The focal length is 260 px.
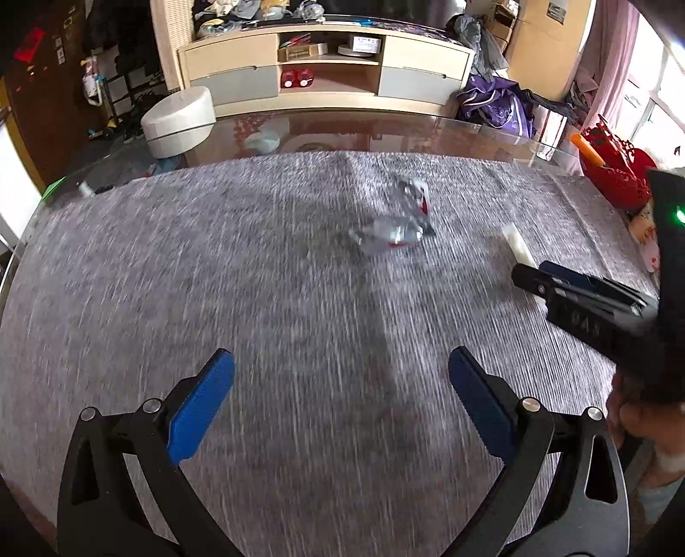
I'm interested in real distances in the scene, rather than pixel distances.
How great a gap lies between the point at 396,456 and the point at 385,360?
0.058 m

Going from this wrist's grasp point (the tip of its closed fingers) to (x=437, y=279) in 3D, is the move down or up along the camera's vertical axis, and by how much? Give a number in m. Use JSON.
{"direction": "up", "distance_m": 0.032}

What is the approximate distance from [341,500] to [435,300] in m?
0.139

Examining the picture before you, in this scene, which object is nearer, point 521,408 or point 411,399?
point 521,408

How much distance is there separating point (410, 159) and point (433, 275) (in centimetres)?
14.4

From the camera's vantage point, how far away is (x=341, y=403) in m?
0.134

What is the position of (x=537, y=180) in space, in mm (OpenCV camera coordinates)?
(274, -135, 279)

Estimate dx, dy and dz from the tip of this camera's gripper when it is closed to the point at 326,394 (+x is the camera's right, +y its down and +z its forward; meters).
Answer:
(-0.009, 0.031, 0.005)

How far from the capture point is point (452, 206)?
22.5 cm

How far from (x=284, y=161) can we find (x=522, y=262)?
0.242 m

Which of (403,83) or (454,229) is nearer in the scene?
(454,229)

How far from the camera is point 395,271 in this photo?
18.1 centimetres

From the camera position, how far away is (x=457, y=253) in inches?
7.69

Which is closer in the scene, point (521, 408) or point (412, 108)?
point (521, 408)

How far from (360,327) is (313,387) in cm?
4.6

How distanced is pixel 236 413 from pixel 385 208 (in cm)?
18.8

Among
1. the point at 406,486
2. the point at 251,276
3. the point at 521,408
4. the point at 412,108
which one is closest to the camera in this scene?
the point at 521,408

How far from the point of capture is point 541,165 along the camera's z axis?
11.96 inches

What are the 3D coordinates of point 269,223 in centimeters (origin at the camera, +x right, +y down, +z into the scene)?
(-5.8, -4.1, 19.8)

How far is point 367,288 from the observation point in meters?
0.173

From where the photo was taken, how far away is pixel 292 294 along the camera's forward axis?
6.59 inches

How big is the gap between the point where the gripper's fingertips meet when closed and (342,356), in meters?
0.022

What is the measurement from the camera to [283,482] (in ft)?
0.349

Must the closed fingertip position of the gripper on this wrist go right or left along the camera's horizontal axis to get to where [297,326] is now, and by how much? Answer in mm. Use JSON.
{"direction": "left", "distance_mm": 27}

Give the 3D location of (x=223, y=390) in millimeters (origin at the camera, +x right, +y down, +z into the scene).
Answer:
(-51, 48, 96)

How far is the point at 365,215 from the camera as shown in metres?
0.206

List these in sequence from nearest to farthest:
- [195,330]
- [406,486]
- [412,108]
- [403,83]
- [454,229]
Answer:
[406,486], [195,330], [454,229], [403,83], [412,108]
